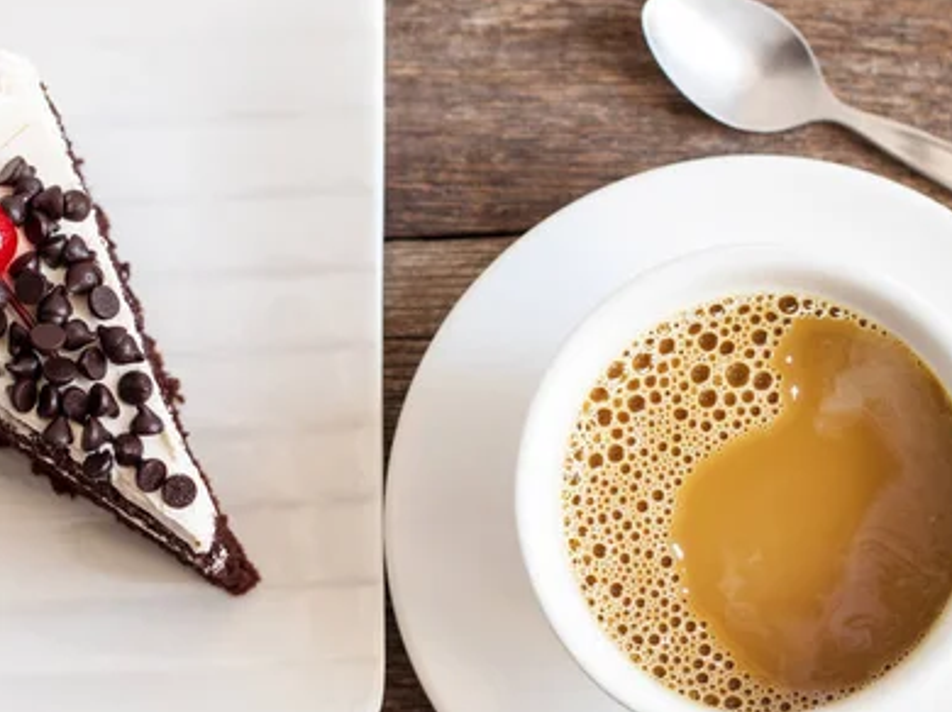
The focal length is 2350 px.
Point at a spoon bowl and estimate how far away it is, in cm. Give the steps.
Pixel: (735, 59)
Endpoints: (648, 3), (831, 118)
Span in the image = √((831 − 648)² + (118 − 3)²) = 216 px
Physical span ≈ 4.7 cm
Depth = focal length × physical span ÷ span in the image = 2350 × 4.7 ÷ 216 = 51.1 cm
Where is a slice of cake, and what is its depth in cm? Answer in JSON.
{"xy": [10, 301], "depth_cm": 46.9}
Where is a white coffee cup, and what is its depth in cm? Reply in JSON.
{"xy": [565, 583], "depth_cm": 44.1}
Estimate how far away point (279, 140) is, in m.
0.489
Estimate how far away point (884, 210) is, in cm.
47.3
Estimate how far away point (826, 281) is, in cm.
44.2
